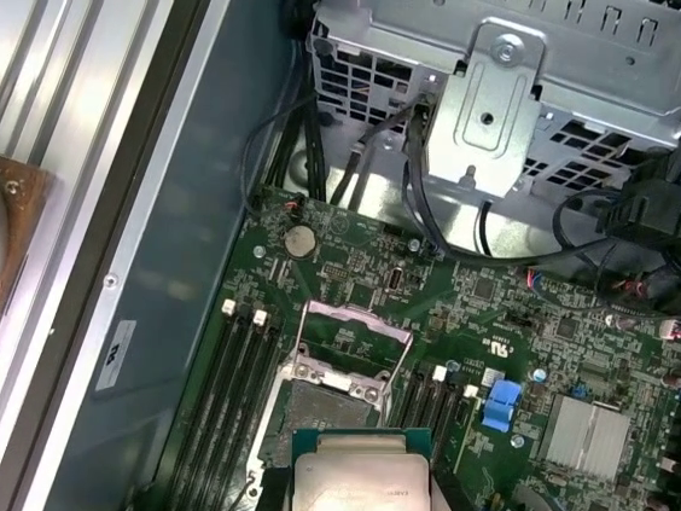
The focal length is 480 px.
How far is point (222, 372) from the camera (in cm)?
30.4
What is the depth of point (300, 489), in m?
0.148
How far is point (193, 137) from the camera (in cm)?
18.6
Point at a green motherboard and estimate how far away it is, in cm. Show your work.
Pixel: (482, 329)
Edge pixels: (200, 346), (648, 495)
Size in pixels = sqrt((648 - 200)^2 + (495 - 346)^2) = 472 px
Actual size: about 29.8 cm
Depth = focal length * actual size / size in pixels = 480 * 29.8 / 472 = 30.3 cm
